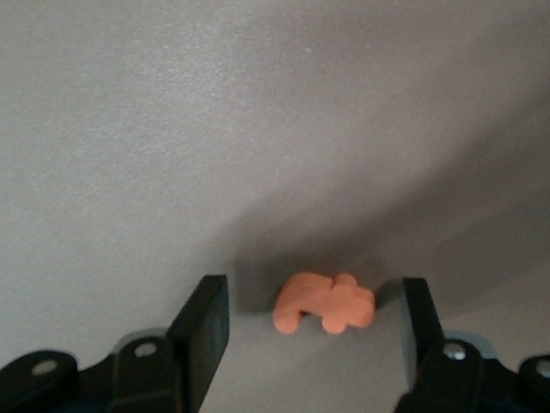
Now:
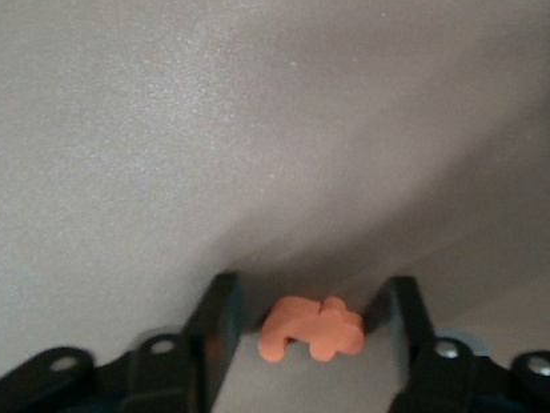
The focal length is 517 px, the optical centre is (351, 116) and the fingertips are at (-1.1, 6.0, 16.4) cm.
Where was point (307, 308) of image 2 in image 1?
[319, 283]
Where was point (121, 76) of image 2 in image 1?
[143, 60]
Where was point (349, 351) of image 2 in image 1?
[360, 324]
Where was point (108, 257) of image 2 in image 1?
[130, 233]
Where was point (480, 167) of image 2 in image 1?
[487, 150]
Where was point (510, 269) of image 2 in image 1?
[518, 254]
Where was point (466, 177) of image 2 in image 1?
[474, 161]
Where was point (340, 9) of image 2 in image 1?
out of view
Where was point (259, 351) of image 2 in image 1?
[273, 323]
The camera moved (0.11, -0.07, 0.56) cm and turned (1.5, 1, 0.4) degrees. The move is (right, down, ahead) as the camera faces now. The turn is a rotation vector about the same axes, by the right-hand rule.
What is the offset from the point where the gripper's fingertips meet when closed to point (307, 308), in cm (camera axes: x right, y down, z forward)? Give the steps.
In image 1: (319, 283)
Lens distortion: small
Corrected for the turn = (319, 283) rotated by (-1.5, -1, -0.4) degrees = (311, 299)
Shift in y = 299 - 308 = -9 px, too small to triangulate
Estimated depth ≈ 15.0 cm
Right of the camera = (x - centre x) × depth / focal length = (307 - 351) × 15.0 / 517 = -1.3 cm
Down from the camera = (y - centre y) × depth / focal length = (308 - 116) × 15.0 / 517 = 5.6 cm
Offset = (right, down, depth) - fingertips = (-1.3, 5.6, 15.0) - (-1.1, 6.0, 16.4) = (-0.2, -0.4, -1.4) cm
Would the fingertips close on that exact spot? yes
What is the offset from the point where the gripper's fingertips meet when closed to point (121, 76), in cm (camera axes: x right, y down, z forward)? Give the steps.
In image 1: (143, 60)
Lens distortion: small
Corrected for the turn = (143, 60) rotated by (-1.5, -1, -0.4) degrees = (133, 75)
Shift in x = 133 - 121 = 12 px
Pixels from centre = 133 - 351 = -218 px
Depth = (focal length × move right - pixels from centre × move ahead) / shift = (517 × 0.11 - (-218) × 0.56) / 12 = (56.87 - (-122.08)) / 12 = 178.95 / 12 = 14.9 cm
Right of the camera = (x - centre x) × depth / focal length = (121 - 351) × 14.9 / 517 = -6.6 cm
Down from the camera = (y - centre y) × depth / focal length = (76 - 116) × 14.9 / 517 = -1.2 cm
Offset = (right, down, depth) - fingertips = (-6.6, -1.2, 14.9) - (-1.1, 6.0, 16.4) = (-5.5, -7.2, -1.5) cm
Would the fingertips close on that exact spot? no
